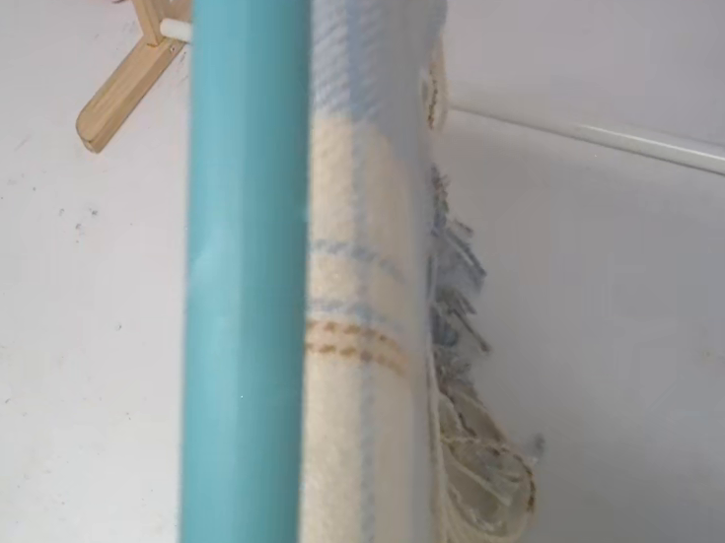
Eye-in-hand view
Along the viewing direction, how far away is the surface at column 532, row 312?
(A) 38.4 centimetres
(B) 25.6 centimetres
(A) 38.4 centimetres
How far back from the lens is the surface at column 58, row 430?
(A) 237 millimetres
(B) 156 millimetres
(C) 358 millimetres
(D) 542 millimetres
(C) 358 millimetres
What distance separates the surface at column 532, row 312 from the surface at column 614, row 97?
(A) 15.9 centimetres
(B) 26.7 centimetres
(A) 15.9 centimetres
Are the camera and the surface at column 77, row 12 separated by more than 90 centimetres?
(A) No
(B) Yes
(A) No
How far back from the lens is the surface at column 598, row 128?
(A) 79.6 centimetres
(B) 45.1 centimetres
(B) 45.1 centimetres
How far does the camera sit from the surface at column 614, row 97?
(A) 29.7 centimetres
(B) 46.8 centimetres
(B) 46.8 centimetres
